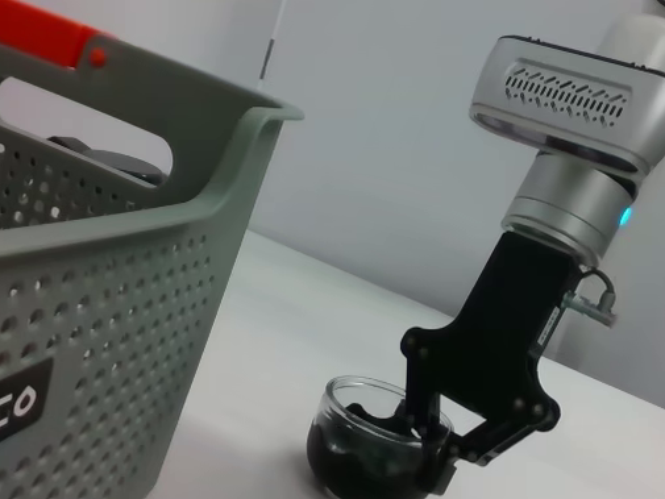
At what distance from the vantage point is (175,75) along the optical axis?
389mm

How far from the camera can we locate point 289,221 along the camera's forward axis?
90.9cm

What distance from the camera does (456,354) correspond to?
0.41m

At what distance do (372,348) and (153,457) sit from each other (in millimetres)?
338

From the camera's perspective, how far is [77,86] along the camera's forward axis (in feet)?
1.34

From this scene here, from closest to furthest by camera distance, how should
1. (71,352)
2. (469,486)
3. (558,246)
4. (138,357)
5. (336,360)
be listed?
(71,352) < (138,357) < (558,246) < (469,486) < (336,360)

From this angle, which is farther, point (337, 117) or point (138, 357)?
point (337, 117)

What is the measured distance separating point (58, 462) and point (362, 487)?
18.8 cm

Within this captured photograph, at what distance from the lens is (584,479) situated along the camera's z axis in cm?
55.8

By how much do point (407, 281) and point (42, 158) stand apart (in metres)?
0.52

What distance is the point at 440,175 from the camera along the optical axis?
853mm

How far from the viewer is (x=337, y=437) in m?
0.42

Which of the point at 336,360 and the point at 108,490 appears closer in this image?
the point at 108,490

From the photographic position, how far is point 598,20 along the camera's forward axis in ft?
2.57

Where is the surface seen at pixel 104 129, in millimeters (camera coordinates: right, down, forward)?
(-192, -102, 683)

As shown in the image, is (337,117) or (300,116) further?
(337,117)

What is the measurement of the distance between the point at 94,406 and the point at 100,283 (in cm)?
5.2

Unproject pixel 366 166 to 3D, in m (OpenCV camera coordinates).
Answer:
(0.037, -0.091, 0.872)

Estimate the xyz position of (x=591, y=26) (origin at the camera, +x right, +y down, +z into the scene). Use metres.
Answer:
(0.256, -0.220, 0.786)

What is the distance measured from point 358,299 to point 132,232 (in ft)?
1.84

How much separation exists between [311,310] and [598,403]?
271mm

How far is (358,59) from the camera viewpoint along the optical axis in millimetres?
853

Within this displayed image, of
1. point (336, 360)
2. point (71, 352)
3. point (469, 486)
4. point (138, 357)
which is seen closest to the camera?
point (71, 352)
